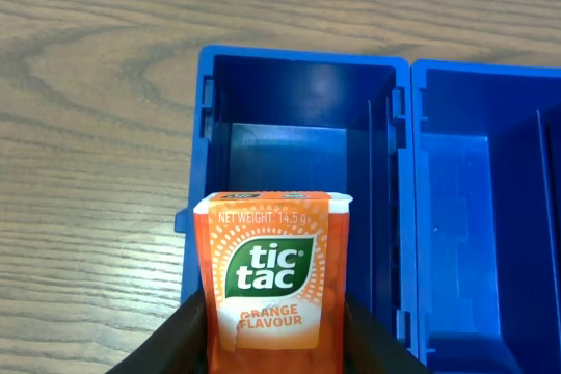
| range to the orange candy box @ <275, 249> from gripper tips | 3.0 centimetres. |
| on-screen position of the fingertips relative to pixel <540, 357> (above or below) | Above. |
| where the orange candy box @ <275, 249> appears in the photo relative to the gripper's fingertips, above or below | Above. |
